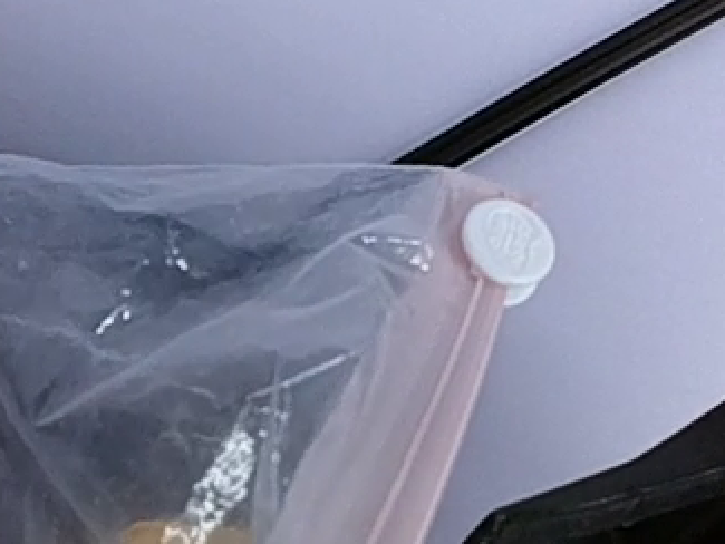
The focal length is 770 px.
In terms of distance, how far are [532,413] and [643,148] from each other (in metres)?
0.29

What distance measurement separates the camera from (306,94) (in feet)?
2.12

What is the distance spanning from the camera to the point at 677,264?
0.70m

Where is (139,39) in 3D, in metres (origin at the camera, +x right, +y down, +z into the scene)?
(-0.152, -0.167, 0.507)

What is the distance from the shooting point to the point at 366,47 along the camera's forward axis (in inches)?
24.60

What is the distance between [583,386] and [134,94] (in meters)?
0.48

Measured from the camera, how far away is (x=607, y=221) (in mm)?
734

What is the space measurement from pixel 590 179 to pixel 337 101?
268 mm

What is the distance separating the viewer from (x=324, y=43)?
59.9 centimetres

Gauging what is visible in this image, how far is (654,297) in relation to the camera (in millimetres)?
699

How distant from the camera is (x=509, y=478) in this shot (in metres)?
0.71

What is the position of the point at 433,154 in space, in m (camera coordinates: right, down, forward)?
(0.075, -0.123, 0.797)

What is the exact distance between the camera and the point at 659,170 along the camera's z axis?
72.6 cm

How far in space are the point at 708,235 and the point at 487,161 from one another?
241mm

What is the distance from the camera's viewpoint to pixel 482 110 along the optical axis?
0.78m

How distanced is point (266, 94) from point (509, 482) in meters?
0.42

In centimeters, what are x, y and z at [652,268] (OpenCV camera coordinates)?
(28.0, -0.9, 70.6)

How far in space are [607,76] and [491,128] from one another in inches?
5.34
